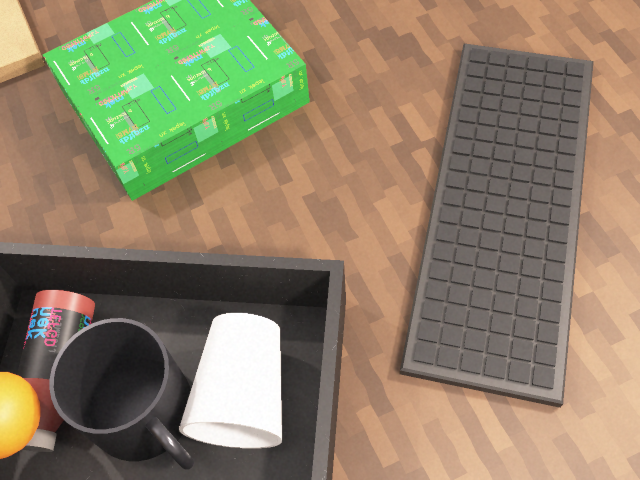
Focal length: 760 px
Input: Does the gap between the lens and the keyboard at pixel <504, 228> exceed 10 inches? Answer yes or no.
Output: Yes.
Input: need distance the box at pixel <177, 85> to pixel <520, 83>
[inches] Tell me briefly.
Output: About 13.1 inches apart.
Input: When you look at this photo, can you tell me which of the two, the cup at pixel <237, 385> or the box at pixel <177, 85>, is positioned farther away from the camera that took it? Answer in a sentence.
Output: I'd go with the box.
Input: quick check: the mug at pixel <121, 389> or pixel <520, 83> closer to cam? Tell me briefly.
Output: Should be the mug at pixel <121, 389>.
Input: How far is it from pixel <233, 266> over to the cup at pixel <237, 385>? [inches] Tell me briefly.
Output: 3.9 inches
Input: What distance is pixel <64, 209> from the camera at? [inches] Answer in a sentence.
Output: Pixel <64, 209> sits about 28.4 inches away.
